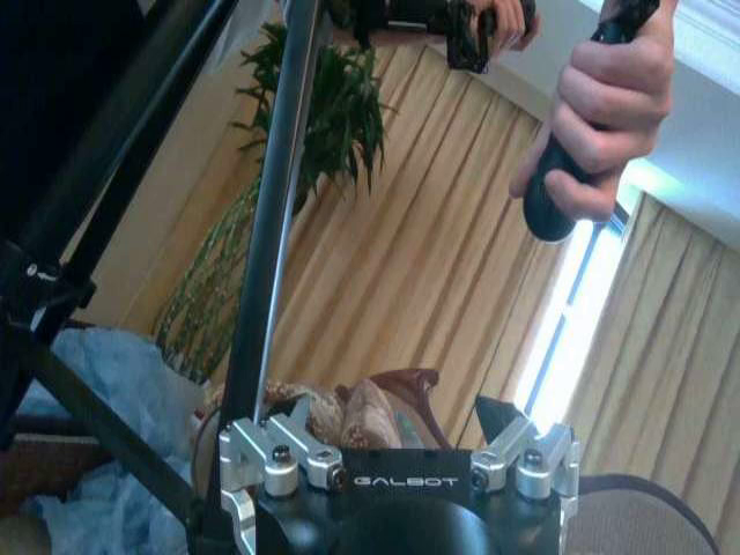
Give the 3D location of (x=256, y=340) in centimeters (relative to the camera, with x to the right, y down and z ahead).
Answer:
(-9.4, 3.5, 29.5)

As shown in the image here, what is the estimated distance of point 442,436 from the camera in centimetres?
163.2

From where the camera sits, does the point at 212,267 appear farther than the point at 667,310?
No

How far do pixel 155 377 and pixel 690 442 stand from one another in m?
2.793

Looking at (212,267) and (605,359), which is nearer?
(212,267)

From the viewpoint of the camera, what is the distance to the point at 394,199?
8.077 feet

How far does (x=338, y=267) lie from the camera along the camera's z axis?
234.7 centimetres

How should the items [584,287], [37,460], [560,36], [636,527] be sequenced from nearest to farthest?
[37,460]
[636,527]
[560,36]
[584,287]

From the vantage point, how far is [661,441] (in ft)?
7.225

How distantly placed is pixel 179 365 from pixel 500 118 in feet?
7.379

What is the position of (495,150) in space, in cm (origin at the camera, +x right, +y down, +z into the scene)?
(80.4, -65.9, 253.2)

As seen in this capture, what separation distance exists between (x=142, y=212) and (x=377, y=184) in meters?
1.381

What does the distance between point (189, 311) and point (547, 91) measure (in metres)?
2.285

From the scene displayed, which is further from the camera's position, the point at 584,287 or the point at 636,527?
the point at 584,287

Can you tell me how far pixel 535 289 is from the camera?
2313 millimetres

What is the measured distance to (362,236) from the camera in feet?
7.884

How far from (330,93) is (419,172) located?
926 mm

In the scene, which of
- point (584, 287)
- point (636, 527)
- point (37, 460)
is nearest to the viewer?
point (37, 460)

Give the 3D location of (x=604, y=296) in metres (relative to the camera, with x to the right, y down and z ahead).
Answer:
(1.446, 0.071, 2.379)

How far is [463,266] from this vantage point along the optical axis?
2355mm

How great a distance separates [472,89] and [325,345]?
166.8 centimetres

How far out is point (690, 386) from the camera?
7.368 feet

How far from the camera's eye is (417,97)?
103.81 inches
